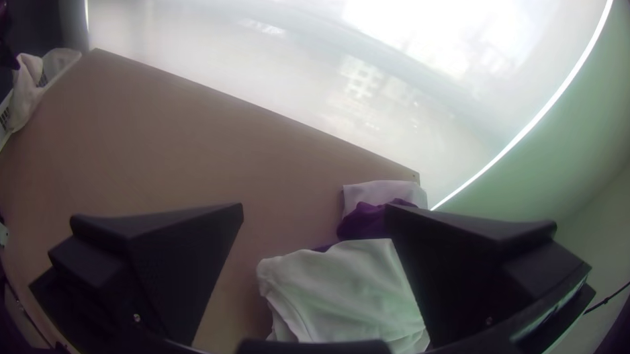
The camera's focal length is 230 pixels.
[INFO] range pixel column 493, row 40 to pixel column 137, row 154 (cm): 84.9
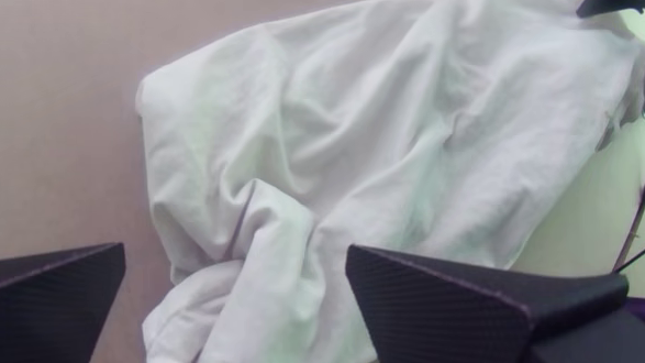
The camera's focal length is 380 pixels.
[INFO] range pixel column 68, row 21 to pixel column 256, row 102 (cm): 16.7
